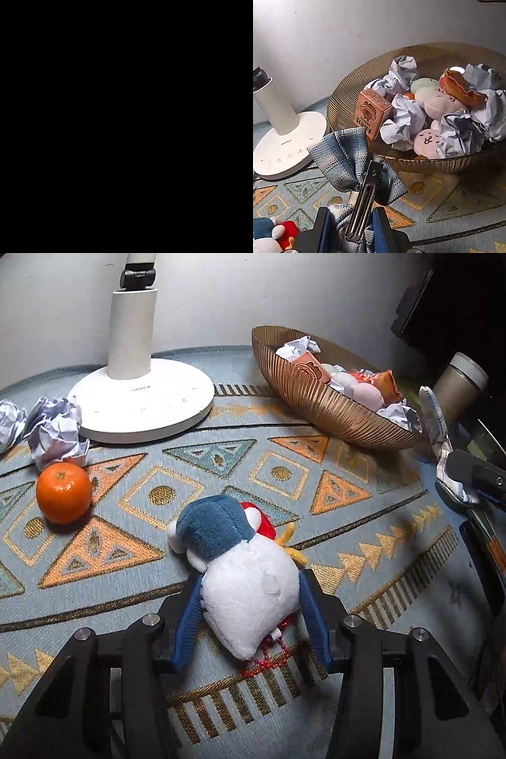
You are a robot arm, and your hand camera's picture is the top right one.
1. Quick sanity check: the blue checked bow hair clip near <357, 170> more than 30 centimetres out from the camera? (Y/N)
N
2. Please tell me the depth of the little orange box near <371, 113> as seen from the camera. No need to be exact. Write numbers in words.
Twenty-seven centimetres
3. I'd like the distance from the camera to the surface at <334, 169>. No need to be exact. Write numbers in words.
Twelve centimetres
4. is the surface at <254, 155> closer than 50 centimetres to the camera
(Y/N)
Y
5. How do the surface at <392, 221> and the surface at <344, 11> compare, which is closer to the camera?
The surface at <392, 221>
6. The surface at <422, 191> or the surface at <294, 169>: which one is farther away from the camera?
The surface at <294, 169>
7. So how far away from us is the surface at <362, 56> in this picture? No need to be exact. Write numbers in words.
Thirty-eight centimetres
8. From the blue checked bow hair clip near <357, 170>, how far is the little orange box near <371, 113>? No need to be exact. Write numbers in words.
Fifteen centimetres
